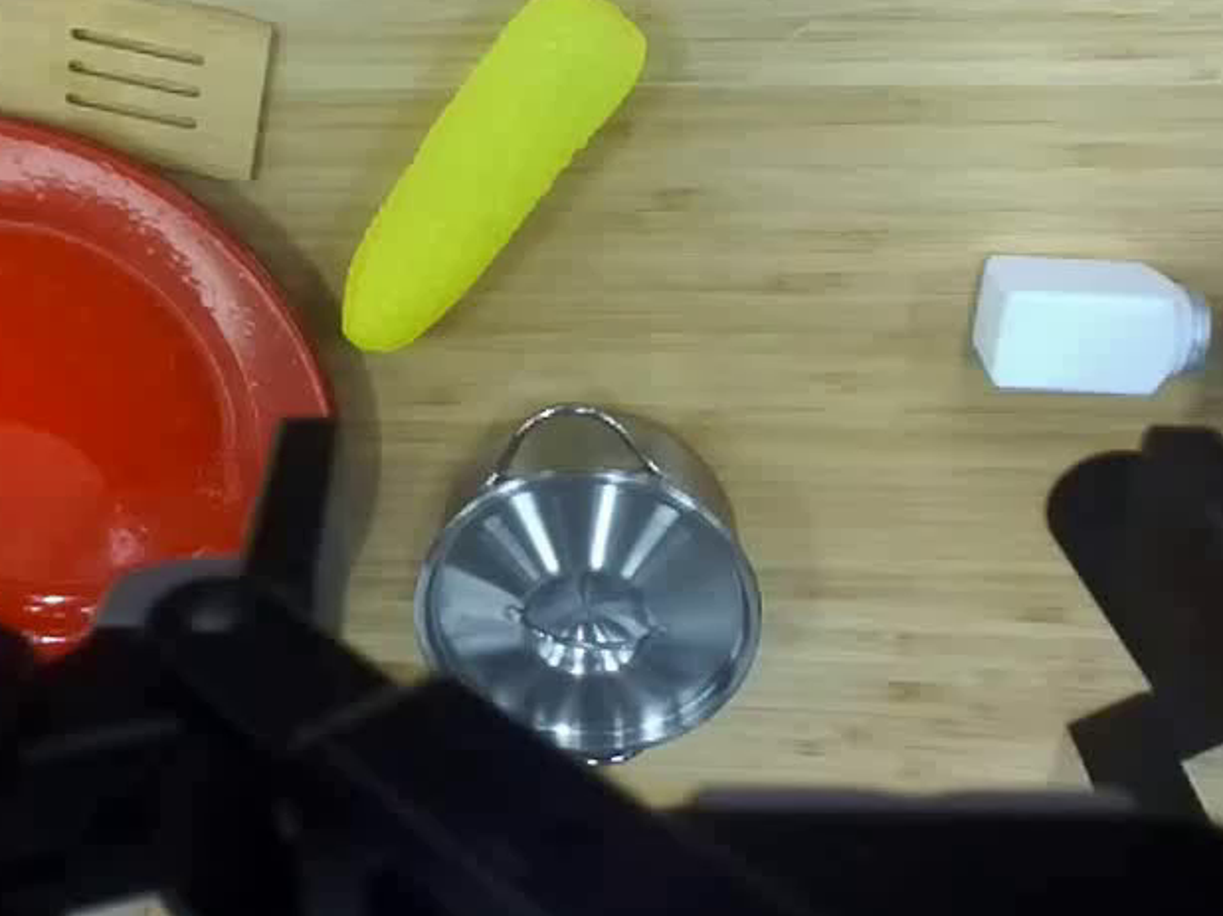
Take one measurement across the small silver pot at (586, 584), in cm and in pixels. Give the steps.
Physical size ≈ 11.9 cm
Edges: (467, 499), (747, 672)
Size in the image = √((747 − 467)² + (672 − 499)²) = 329 px
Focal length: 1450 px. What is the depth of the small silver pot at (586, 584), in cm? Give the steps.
Depth = focal length × physical size / size in the image = 1450 × 11.9 / 329 = 52.4 cm
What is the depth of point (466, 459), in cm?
55.9
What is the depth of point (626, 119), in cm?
49.7
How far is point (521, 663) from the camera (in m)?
0.52
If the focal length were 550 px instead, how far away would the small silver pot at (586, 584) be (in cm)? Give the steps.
Depth = focal length × physical size / size in the image = 550 × 11.9 / 329 = 19.9 cm
